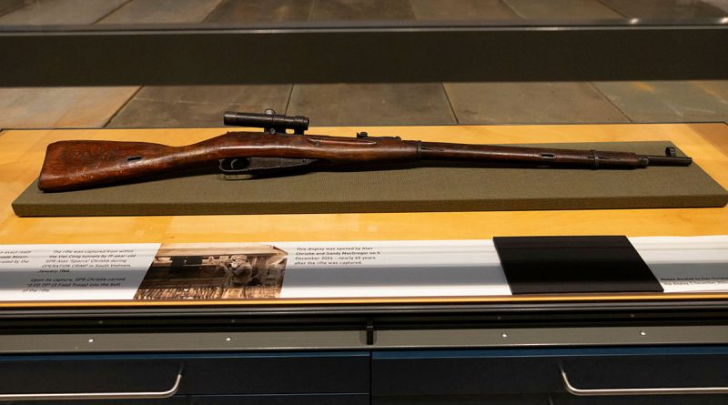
<question>What margin of depth does the bolt-action rifle at (298, 156) have over point (642, 335) (feet)?</question>
<answer>0.6</answer>
<question>distance camera point (625, 197)
Answer in feet.</question>
<answer>4.4</answer>
<question>distance from the bolt-action rifle at (298, 156) to point (607, 256) (feet)?</question>
<answer>1.9</answer>
<question>What's the camera depth reading for point (607, 256) (feet)?</question>
<answer>4.1</answer>
